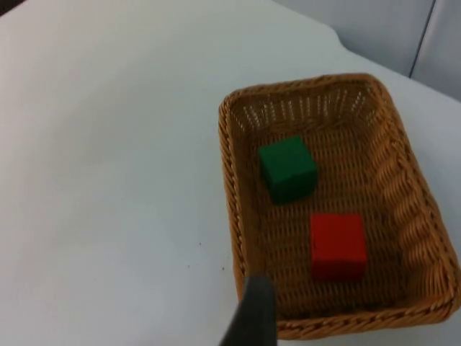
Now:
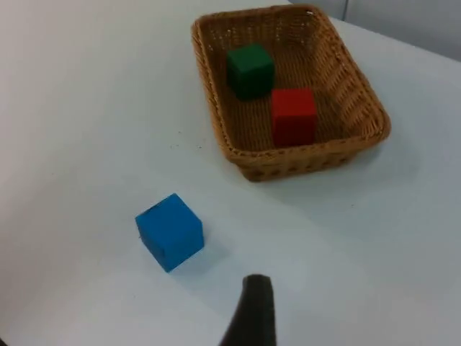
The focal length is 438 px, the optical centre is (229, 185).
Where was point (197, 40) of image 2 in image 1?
[224, 129]
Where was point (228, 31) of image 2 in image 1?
[265, 106]
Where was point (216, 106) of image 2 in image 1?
[239, 238]
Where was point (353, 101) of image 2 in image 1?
[416, 230]
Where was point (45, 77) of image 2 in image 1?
[55, 154]
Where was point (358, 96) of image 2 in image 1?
[423, 228]
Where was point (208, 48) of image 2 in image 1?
[239, 131]
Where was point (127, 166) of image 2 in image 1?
[135, 291]
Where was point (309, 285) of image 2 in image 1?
out of view
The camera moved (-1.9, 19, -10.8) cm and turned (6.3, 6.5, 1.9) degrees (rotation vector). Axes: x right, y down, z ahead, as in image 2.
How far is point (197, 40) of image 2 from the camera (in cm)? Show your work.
Same point in image 1: (224, 129)
Lens distortion: small
Corrected for the turn = (224, 129) rotated by (-6.3, -6.5, -1.9) degrees = (173, 178)
Shift in y = 178 - 40 = 138 px
Pixels from centre = 178 - 185 = -7 px
Depth = (focal length * move down - pixels from centre * move ahead) / shift = (438 * 19 - (-7) * (-10.8)) / 138 = (8322 - 75.6) / 138 = 8246.4 / 138 = 59.8 cm
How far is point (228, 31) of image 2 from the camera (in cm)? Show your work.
Same point in image 1: (265, 106)
Lens distortion: small
Corrected for the turn = (265, 106) rotated by (-6.3, -6.5, -1.9) degrees = (213, 155)
Shift in y = 155 - 31 = 124 px
Pixels from centre = 155 - 185 = -30 px
Depth = (focal length * move down - pixels from centre * move ahead) / shift = (438 * 19 - (-30) * (-10.8)) / 124 = (8322 - 324) / 124 = 7998 / 124 = 64.5 cm
